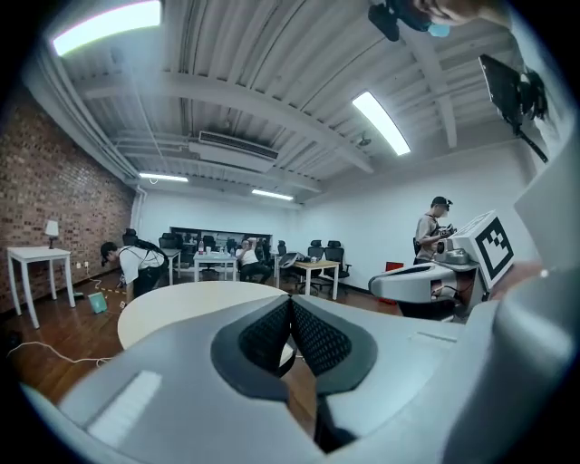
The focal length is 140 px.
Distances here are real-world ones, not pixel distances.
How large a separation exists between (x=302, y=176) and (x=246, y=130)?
2019mm

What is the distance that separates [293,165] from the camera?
3201mm

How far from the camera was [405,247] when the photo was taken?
2153 millimetres

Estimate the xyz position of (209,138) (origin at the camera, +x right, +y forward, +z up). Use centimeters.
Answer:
(-125.5, 173.5, 143.4)

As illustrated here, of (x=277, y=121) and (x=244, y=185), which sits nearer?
(x=277, y=121)

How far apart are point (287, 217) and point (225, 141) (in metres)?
3.97

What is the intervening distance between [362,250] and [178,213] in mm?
5313

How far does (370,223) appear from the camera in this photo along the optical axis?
2.84m

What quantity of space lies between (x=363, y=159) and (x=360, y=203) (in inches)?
41.26

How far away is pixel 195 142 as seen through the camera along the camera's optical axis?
1.79 meters

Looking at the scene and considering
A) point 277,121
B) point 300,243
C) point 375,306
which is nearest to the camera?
point 277,121

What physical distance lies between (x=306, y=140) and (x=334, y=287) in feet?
9.53

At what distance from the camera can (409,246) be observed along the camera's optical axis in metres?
2.10

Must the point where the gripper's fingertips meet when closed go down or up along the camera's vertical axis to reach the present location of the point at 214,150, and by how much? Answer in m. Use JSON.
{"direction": "up", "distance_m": 1.426}

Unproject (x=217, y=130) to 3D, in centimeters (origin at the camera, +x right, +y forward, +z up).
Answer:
(-128.6, 194.7, 174.6)

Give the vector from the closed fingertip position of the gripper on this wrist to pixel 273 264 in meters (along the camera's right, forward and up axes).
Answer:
(-0.570, 4.463, -1.150)

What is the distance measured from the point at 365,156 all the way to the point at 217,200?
4.42 metres

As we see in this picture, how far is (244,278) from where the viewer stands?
2619mm

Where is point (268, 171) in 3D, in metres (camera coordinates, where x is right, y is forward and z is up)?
(-0.514, 3.193, 1.416)

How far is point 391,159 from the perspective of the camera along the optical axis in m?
2.27

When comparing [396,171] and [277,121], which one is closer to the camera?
[277,121]

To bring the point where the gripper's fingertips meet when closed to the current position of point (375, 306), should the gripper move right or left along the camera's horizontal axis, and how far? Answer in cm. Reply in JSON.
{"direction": "right", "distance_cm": 152.0}

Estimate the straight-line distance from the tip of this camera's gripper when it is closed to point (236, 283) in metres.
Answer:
1.16

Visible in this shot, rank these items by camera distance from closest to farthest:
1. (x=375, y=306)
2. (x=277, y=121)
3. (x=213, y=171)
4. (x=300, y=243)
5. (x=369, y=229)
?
(x=277, y=121) < (x=375, y=306) < (x=369, y=229) < (x=213, y=171) < (x=300, y=243)

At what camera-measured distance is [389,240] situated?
245.4cm

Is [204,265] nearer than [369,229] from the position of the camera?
No

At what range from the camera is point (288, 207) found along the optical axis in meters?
5.00
